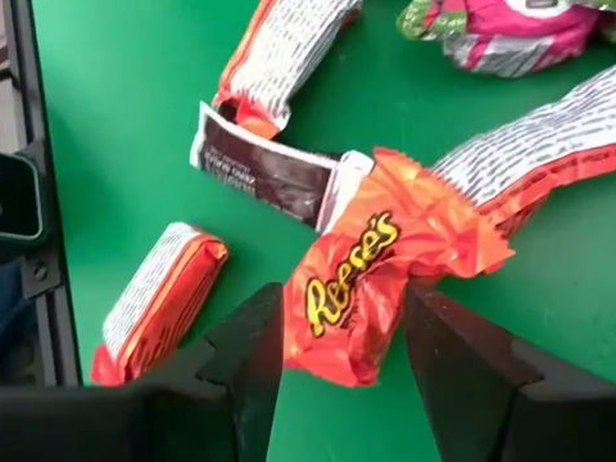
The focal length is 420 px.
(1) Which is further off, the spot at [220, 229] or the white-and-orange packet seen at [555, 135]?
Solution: spot at [220, 229]
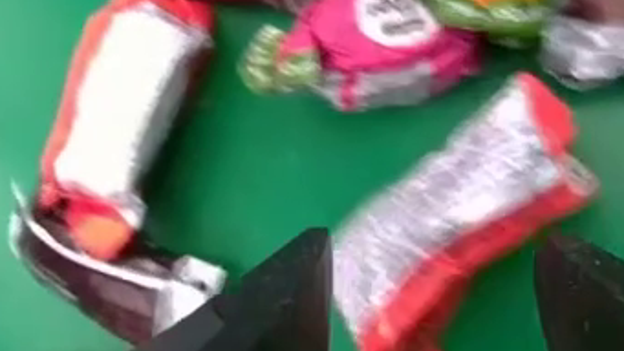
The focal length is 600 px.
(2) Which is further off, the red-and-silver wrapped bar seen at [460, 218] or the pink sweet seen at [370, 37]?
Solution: pink sweet
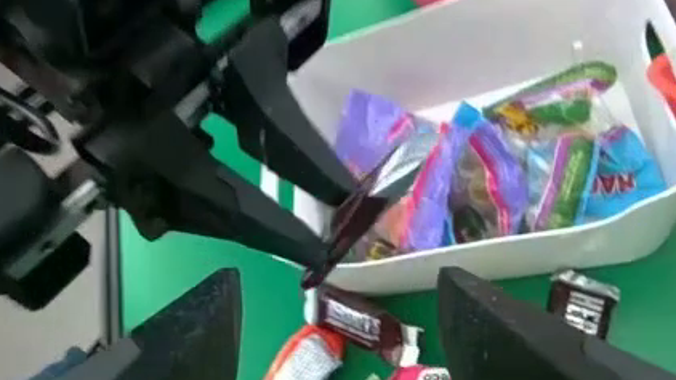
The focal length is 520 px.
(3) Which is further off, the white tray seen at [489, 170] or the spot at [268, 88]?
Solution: white tray seen at [489, 170]
